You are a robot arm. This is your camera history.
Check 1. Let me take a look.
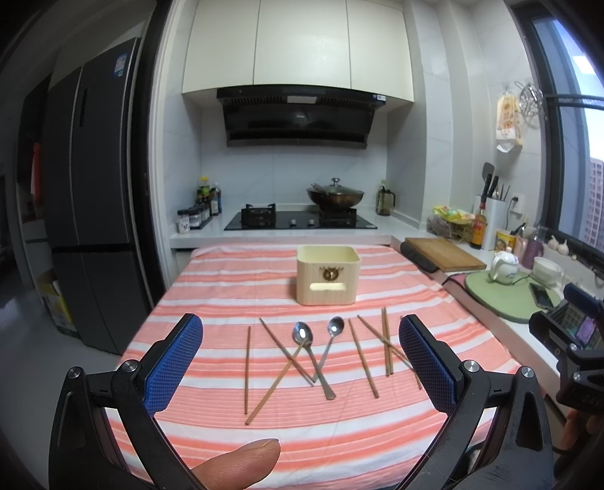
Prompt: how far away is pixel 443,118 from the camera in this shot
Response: 94.3 centimeters

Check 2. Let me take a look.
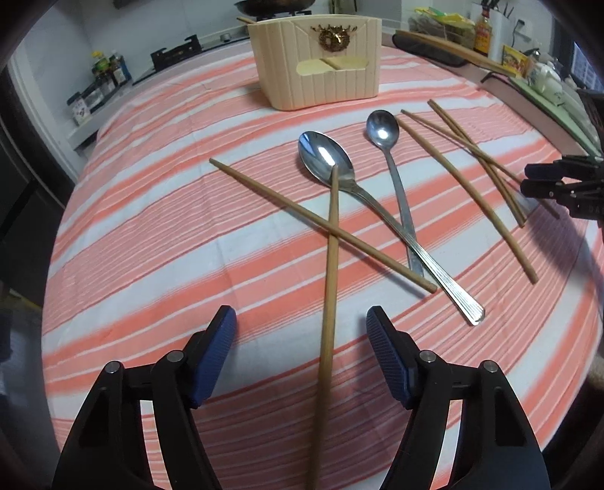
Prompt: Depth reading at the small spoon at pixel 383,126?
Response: 20.2 centimeters

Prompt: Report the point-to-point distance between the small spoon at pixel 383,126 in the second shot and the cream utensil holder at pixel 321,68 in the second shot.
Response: 11.3 centimeters

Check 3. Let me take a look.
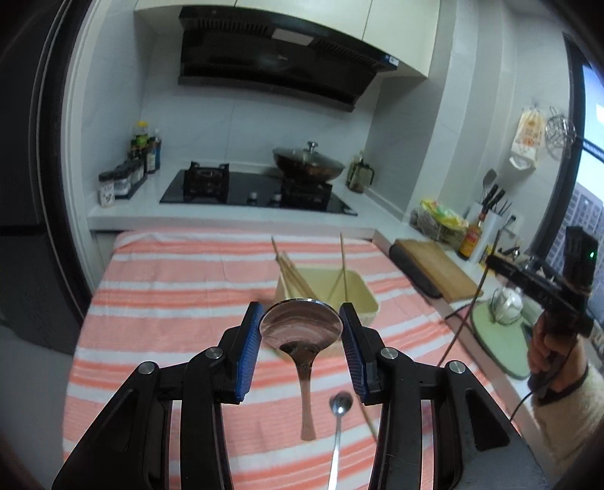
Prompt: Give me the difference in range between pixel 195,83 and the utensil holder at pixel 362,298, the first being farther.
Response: 40.1 centimeters

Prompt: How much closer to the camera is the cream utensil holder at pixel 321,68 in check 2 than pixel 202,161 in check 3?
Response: 84.2 centimeters

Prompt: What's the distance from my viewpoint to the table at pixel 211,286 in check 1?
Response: 68.0 centimeters

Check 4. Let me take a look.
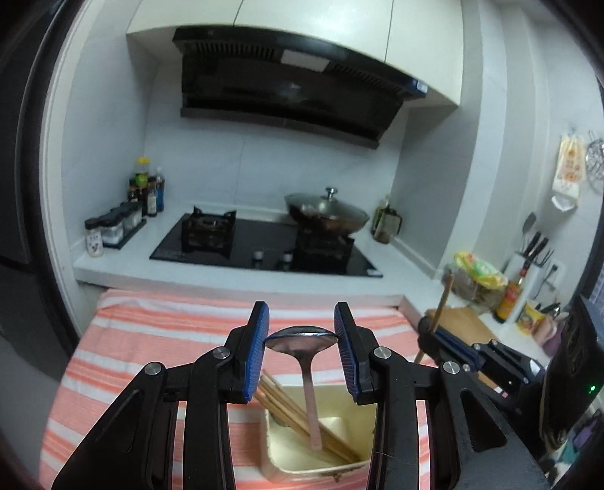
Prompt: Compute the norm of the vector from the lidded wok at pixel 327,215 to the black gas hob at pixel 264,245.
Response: 25.3 centimeters

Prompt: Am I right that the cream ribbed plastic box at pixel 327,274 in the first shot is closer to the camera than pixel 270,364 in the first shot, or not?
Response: Nope

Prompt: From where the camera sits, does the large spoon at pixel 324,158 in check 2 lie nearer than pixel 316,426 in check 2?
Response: Nope

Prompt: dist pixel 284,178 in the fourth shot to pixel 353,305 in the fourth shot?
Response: 67.7 centimeters

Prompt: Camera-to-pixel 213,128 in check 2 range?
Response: 26.1 centimeters

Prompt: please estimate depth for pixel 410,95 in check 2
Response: 27.3 centimeters

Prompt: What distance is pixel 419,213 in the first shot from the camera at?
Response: 115.0 centimeters

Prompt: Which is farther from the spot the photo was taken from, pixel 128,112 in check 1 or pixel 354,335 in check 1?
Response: Pixel 128,112 in check 1

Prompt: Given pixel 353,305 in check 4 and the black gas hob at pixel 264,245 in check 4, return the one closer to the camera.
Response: Pixel 353,305 in check 4

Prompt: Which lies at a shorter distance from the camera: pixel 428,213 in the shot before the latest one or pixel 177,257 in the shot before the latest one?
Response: Pixel 177,257 in the shot before the latest one

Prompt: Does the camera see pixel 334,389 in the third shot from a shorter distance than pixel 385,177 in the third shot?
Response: Yep

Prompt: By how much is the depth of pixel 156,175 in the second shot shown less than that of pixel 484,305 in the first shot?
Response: 21.9 centimeters

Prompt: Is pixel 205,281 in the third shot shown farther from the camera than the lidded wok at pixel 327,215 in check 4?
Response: Nope

